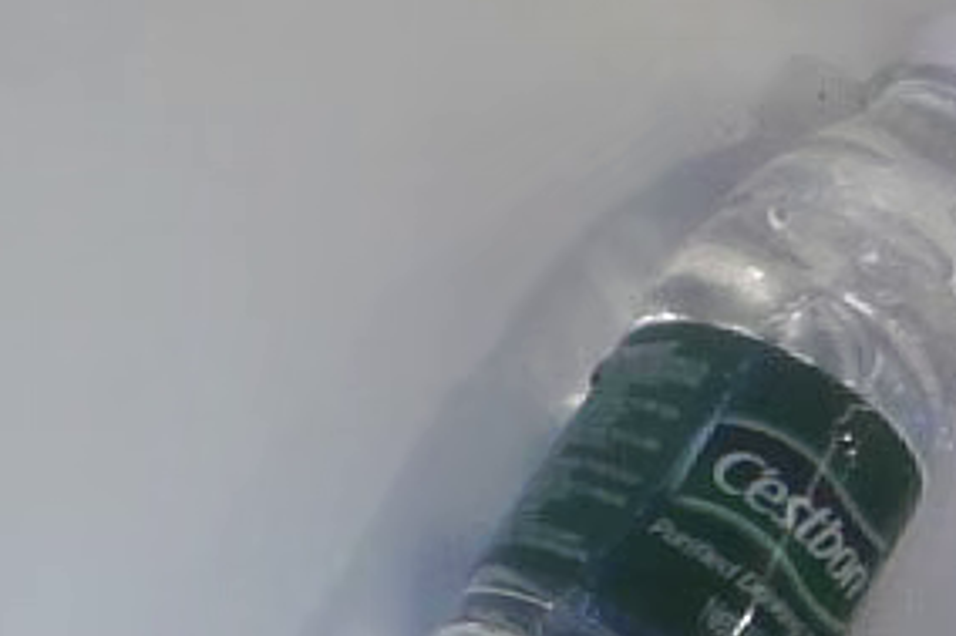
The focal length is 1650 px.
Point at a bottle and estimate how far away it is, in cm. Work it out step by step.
Position in the image: (671, 583)
Opposite edges: (621, 345), (909, 513)
Apparent span = sqrt((909 - 621)^2 + (513 - 345)^2) = 333 px
Real span ≈ 5.6 cm
Depth = focal length * real span / apparent span = 1650 * 5.6 / 333 = 27.7 cm
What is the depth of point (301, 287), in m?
0.346
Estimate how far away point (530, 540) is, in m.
0.274
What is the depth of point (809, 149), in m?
0.309
